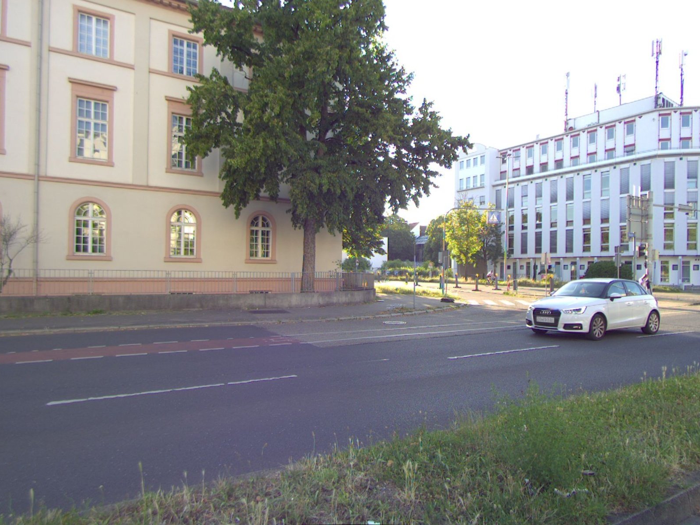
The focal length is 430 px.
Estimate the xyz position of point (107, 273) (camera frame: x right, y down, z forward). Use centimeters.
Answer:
(-999, 44, 1793)

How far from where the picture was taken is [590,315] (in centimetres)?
1006

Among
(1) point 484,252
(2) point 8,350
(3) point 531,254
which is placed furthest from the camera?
(1) point 484,252

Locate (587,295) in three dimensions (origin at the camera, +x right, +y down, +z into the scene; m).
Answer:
(5.82, 0.78, 10.46)

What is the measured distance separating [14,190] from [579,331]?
19801mm

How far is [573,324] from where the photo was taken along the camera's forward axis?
33.6ft

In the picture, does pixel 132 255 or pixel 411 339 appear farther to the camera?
pixel 132 255

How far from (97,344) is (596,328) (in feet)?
36.4

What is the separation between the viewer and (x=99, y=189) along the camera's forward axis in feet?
58.5

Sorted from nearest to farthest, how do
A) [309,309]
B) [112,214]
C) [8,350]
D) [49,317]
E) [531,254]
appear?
[8,350], [49,317], [309,309], [112,214], [531,254]

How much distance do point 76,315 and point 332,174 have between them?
9.36 meters

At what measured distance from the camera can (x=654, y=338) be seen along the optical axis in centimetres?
960

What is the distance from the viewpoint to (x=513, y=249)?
224ft

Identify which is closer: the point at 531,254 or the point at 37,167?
the point at 37,167

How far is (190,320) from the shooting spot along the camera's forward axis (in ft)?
41.6

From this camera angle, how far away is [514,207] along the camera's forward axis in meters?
68.3

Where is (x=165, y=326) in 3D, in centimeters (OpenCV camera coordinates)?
(-498, 167, 1173)

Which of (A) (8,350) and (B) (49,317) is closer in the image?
(A) (8,350)

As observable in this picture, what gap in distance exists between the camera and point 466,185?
74507 millimetres

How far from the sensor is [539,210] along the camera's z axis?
64.8 meters

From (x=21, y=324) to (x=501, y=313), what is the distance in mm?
15406

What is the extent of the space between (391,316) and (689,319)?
975cm

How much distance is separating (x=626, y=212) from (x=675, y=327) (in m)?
16.0
